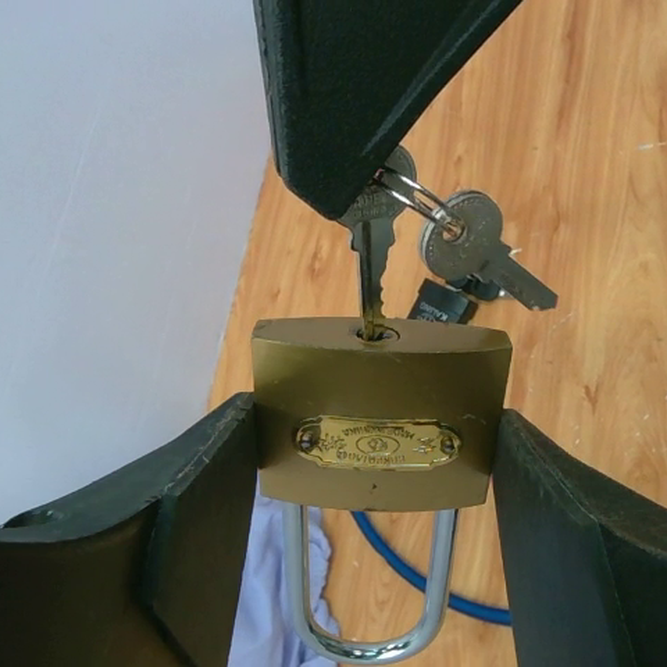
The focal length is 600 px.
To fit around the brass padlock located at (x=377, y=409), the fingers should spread 5 cm.
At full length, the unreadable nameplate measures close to 4 cm.
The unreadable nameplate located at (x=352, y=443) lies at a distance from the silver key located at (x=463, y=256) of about 5 cm.
